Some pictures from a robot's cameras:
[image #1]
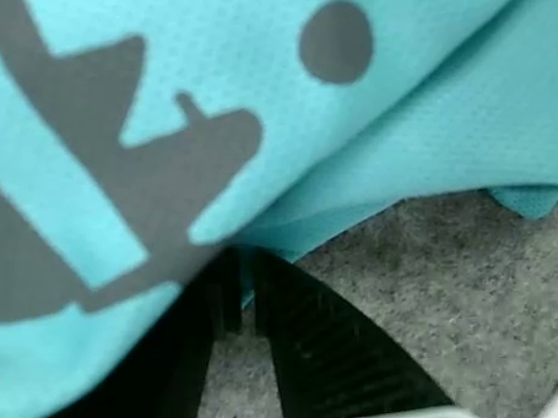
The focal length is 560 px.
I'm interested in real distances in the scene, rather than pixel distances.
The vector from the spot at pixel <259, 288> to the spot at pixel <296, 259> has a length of 14 mm.
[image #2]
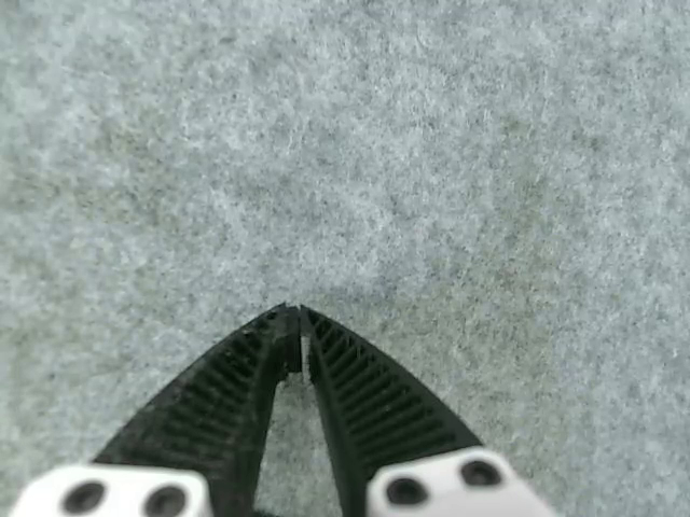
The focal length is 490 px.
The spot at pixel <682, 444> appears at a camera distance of 180 mm.
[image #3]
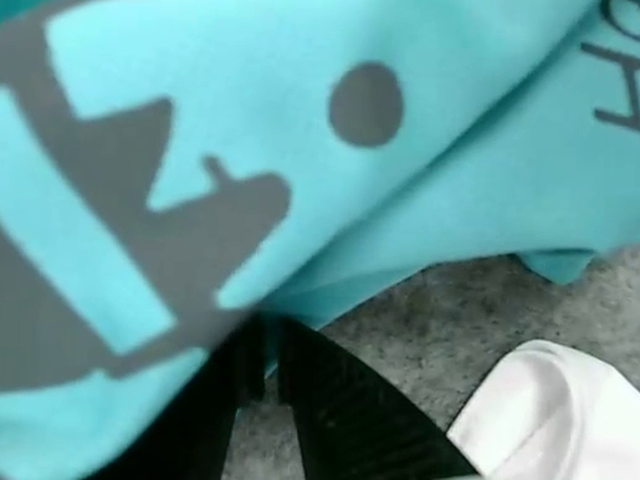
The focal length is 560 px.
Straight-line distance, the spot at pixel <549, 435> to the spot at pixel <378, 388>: 60 mm.
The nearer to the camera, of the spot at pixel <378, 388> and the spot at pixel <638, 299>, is the spot at pixel <378, 388>.
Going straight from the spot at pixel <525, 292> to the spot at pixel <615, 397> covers 35 mm.
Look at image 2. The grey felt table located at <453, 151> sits 172 mm from the camera.
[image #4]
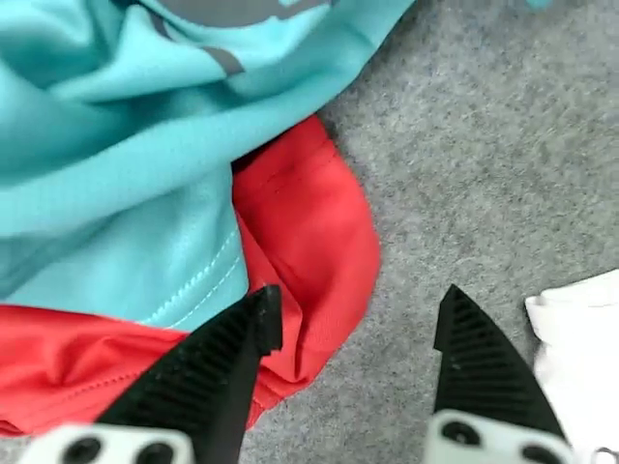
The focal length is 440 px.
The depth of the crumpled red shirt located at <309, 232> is 164 mm.
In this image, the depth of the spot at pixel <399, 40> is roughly 149 mm.
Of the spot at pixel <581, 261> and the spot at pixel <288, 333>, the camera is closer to the spot at pixel <288, 333>.
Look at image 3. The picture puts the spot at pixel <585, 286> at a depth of 135 mm.
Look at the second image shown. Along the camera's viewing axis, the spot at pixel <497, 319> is 159 mm out.
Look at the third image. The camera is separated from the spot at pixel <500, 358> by 133 mm.
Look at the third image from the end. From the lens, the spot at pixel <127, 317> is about 143 mm away.
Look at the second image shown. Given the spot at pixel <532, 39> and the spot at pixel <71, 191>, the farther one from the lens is the spot at pixel <532, 39>.
